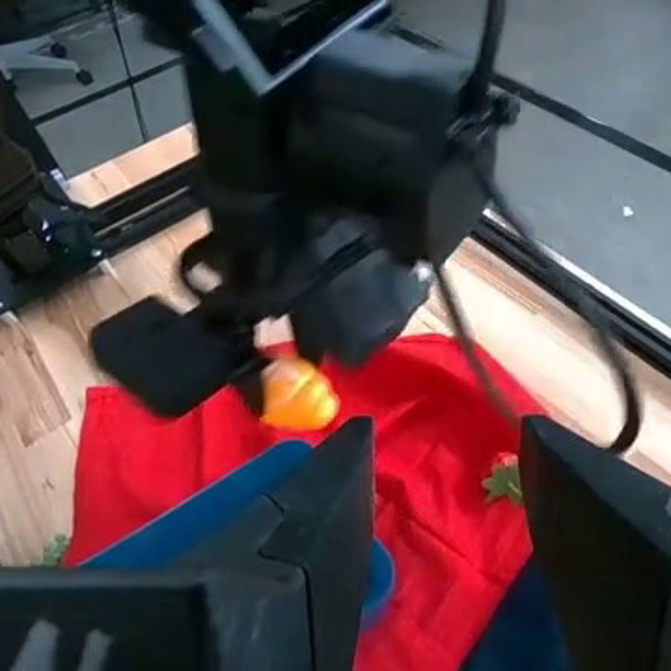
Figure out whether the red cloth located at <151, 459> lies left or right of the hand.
Left.

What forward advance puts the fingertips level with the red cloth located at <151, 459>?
About 32.8 centimeters.

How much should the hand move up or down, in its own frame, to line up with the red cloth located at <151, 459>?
21.0 centimeters down.

